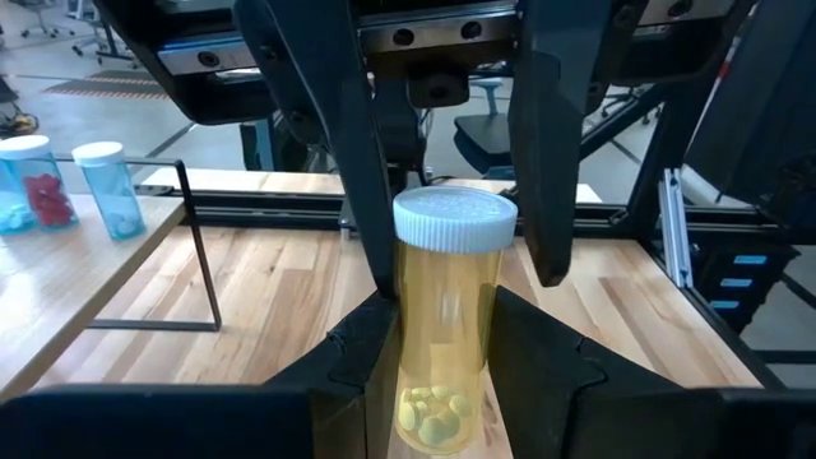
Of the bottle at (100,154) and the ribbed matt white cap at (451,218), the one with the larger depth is the bottle.
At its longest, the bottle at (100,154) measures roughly sixty-four millimetres.
